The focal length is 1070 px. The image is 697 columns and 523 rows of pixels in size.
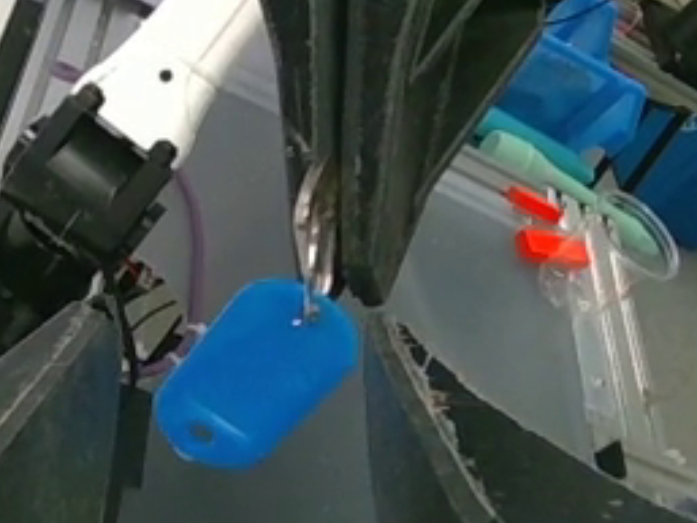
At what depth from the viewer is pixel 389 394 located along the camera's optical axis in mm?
115

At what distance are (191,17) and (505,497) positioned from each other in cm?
47.3

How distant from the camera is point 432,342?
2.700 ft

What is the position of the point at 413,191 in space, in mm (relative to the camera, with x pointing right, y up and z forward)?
(11, 13, 191)

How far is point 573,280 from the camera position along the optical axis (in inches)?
38.24

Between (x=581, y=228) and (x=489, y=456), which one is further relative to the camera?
(x=581, y=228)

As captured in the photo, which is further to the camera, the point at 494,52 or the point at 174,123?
the point at 174,123

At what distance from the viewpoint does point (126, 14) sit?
32.83 inches

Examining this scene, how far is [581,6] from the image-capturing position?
1.18 metres

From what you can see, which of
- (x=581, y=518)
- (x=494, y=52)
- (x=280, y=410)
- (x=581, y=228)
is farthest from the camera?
(x=581, y=228)

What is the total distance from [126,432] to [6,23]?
0.33 m

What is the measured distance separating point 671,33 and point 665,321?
127.3cm

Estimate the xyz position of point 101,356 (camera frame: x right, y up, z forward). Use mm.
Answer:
(-33, -12, 139)

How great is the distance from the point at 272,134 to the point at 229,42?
1.053 ft

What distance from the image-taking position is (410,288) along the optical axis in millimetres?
844

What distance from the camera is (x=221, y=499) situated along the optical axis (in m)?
0.63

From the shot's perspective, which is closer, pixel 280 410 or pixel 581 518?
pixel 581 518

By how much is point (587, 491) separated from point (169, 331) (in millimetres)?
598

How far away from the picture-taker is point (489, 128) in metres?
1.06

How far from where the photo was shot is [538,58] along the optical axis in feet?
3.51

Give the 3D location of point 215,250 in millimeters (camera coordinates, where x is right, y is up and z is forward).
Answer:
(-94, 8, 742)

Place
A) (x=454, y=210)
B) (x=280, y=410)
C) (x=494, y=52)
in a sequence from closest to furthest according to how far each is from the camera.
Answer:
(x=280, y=410), (x=494, y=52), (x=454, y=210)
